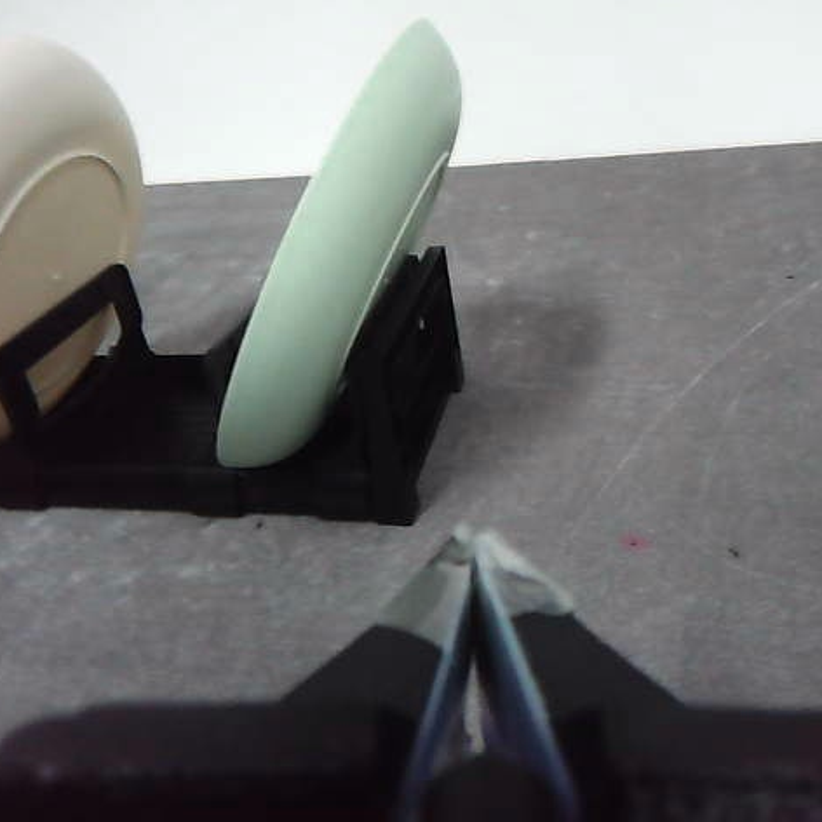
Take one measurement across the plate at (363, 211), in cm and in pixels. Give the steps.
Real span ≈ 17.4 cm
Edges: (235, 466), (446, 45)
Apparent span = sqrt((446 - 235)^2 + (466 - 45)^2) = 471 px
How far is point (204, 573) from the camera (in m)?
0.320
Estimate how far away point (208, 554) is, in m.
0.329
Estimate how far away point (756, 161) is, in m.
0.664
